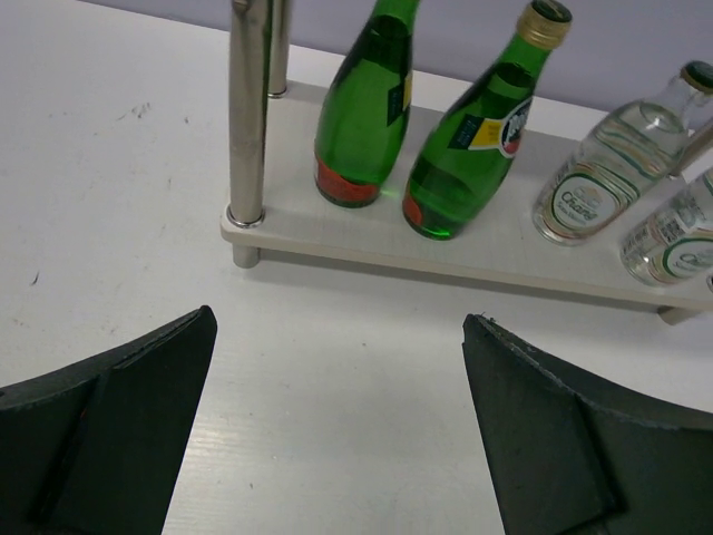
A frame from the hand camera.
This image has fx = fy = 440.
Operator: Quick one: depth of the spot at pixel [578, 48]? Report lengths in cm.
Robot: about 58.8 cm
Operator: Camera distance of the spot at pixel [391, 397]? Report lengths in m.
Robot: about 0.365 m
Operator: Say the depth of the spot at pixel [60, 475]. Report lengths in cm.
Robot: about 7.4 cm
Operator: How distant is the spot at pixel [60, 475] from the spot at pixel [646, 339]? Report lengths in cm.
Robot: about 52.5 cm
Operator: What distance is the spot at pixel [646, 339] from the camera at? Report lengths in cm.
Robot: about 45.5 cm
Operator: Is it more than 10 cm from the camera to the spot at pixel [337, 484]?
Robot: yep
